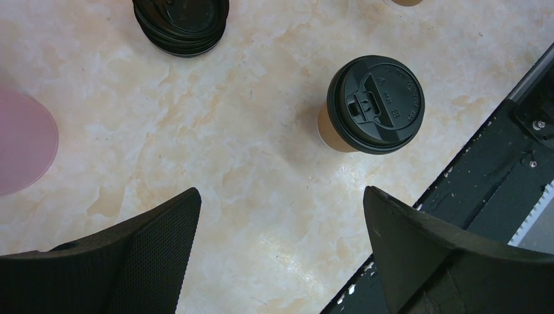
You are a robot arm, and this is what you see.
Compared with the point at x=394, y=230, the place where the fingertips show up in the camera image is higher.
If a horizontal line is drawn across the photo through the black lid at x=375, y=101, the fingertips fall below it.
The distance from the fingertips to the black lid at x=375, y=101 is 13.6 cm.
